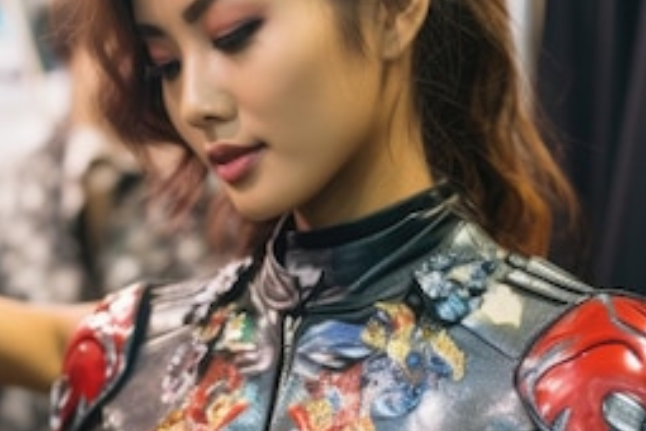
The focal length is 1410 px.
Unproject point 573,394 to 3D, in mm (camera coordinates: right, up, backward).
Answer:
(181, -129, -1024)

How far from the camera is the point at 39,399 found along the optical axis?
2.68m

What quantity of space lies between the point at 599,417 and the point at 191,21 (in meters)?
0.43

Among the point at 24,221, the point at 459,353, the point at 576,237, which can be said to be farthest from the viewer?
the point at 24,221

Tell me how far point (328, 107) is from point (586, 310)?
0.83 ft

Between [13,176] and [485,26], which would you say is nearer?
[485,26]

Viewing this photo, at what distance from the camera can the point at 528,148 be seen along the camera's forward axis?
136 centimetres

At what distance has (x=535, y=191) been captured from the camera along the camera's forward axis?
133 centimetres

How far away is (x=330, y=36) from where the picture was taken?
3.62 feet

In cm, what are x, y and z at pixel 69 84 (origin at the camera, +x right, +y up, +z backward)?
(-50, 26, -279)

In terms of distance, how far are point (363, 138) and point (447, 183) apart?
93mm

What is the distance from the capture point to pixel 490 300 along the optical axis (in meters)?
1.11

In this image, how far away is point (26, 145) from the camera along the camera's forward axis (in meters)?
2.80

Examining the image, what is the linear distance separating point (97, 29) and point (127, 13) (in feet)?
0.15

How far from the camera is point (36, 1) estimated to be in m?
4.31

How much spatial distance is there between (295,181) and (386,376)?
170 millimetres

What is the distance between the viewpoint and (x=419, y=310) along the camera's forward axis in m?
1.13

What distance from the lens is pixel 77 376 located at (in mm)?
1330

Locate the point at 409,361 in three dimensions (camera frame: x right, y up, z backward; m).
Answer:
(0.07, -0.11, -1.11)

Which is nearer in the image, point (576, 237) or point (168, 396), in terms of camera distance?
point (168, 396)

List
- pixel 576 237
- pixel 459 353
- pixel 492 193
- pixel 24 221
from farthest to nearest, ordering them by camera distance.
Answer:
pixel 24 221, pixel 576 237, pixel 492 193, pixel 459 353

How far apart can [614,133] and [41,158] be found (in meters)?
1.19

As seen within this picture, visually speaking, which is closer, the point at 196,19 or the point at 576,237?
the point at 196,19
